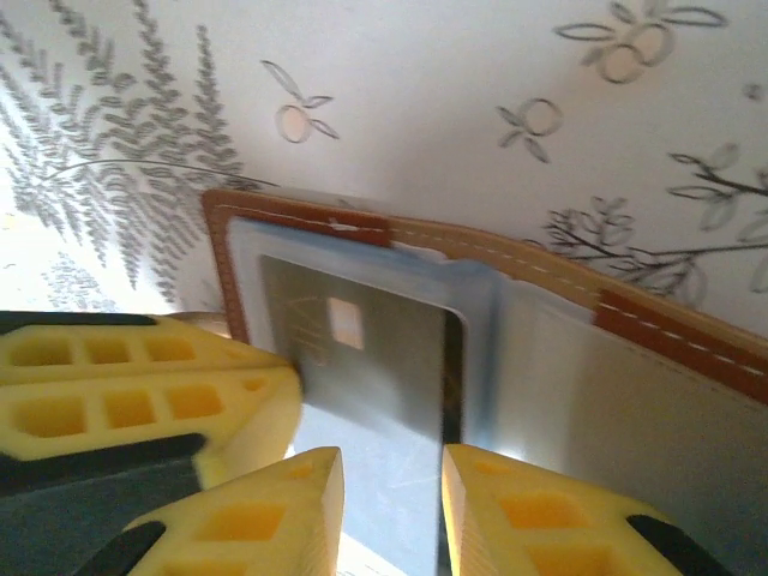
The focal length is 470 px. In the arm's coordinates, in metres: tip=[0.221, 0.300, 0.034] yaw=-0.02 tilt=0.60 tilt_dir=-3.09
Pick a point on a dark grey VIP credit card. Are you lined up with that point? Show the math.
Dark grey VIP credit card: pixel (377, 354)
Where the gripper would land if lowered vertically: (415, 439)
Error right in the picture ≈ -0.009 m
Error up in the picture ≈ 0.018 m
Picture right, in the arm's axes = (cos(yaw), sin(yaw)) = (cos(-0.02), sin(-0.02)) = (1.000, -0.020)
Picture up, in the arm's axes = (-sin(yaw), cos(yaw)) = (0.020, 1.000)
Move = error right × picture right + error up × picture up = -0.009 × (1.000, -0.020) + 0.018 × (0.020, 1.000) = (-0.009, 0.018) m
Goal = tip + move = (0.221, 0.300) + (-0.009, 0.018) = (0.212, 0.318) m
Distance to move = √((-0.009)² + 0.018²) = 0.02012 m
Lined up (within 0.02 m)? 0.02012 ≥ 0.02, so no
